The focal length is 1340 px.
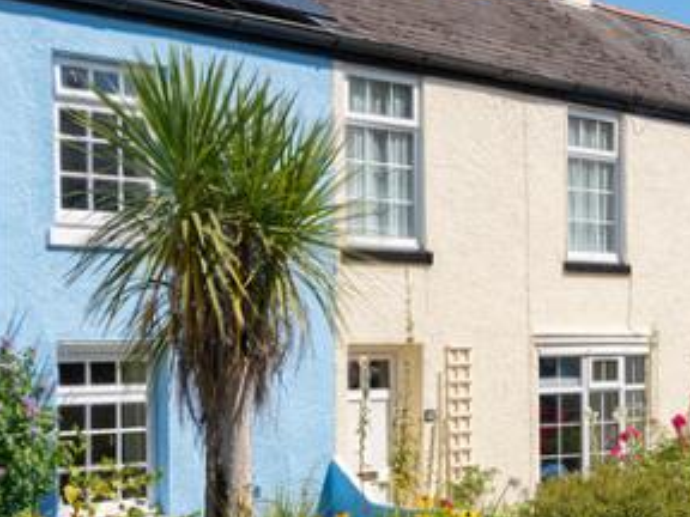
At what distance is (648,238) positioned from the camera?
1053 cm

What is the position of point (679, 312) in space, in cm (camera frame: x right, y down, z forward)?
(265, 42, 1051)

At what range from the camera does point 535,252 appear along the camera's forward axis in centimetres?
993

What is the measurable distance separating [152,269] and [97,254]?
1.22 feet

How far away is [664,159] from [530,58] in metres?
1.51

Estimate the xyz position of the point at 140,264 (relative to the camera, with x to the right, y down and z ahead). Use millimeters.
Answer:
(-1091, 35, 7300)

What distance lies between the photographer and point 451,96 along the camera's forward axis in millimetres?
9719

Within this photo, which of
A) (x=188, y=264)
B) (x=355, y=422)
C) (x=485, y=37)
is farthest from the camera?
(x=485, y=37)

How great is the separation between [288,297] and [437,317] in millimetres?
2085

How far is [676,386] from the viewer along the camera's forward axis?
10.5 metres

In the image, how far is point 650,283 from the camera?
1039cm

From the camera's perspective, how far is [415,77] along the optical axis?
9.49 meters

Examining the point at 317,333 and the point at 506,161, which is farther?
the point at 506,161

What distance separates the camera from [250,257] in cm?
722

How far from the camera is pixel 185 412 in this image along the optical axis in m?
7.68

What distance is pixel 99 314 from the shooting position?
750cm

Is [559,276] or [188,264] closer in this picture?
[188,264]

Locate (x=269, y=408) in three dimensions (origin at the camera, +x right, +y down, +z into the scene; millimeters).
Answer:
(-436, 865, 7775)

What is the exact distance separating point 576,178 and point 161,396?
397 centimetres

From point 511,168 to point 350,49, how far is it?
1.64 m

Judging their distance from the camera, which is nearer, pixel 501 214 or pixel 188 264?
pixel 188 264

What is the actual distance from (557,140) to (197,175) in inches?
154

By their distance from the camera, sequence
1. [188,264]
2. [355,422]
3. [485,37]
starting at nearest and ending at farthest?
[188,264] < [355,422] < [485,37]
